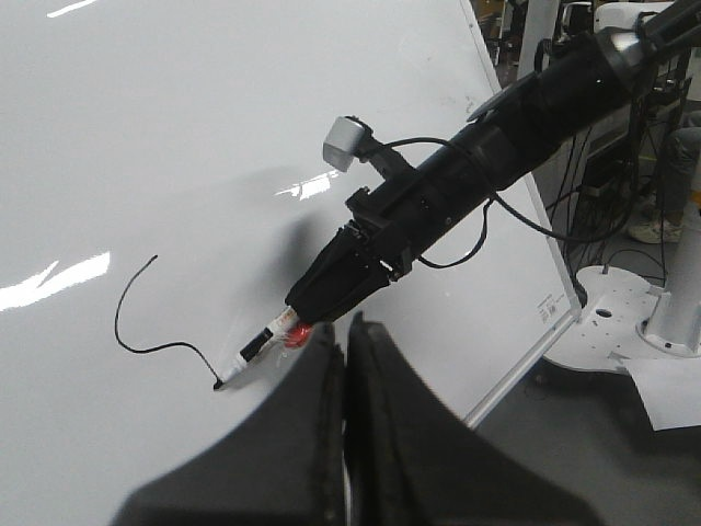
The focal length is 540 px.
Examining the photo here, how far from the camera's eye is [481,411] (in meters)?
0.62

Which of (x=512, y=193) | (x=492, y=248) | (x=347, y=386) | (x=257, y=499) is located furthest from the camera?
(x=512, y=193)

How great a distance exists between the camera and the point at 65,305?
13.97 inches

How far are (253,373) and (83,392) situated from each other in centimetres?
12.5

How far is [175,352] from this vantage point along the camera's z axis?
397 mm

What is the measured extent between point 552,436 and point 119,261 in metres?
1.64

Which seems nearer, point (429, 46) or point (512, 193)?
point (429, 46)

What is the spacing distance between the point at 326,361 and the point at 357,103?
0.50m

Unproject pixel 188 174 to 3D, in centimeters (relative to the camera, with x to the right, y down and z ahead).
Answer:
(-13.0, -5.1, 42.9)

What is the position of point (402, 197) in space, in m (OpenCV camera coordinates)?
(0.039, -0.031, 0.406)

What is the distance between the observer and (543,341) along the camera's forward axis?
2.417ft

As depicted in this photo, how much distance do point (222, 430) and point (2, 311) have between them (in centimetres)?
17.1

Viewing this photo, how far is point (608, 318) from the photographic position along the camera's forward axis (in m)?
2.14

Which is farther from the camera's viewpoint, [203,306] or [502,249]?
[502,249]

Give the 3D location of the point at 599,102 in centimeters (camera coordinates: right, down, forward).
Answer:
(17.7, -9.7, 38.6)

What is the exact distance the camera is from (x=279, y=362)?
44.9 centimetres

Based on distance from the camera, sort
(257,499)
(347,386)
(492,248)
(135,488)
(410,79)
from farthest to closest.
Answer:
(492,248)
(410,79)
(135,488)
(347,386)
(257,499)

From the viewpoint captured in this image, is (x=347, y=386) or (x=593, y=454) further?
(x=593, y=454)

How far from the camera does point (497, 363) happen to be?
644 mm

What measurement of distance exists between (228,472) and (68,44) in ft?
1.33

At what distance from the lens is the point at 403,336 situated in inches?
21.42

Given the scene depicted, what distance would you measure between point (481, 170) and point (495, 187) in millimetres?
23

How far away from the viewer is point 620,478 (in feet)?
5.07
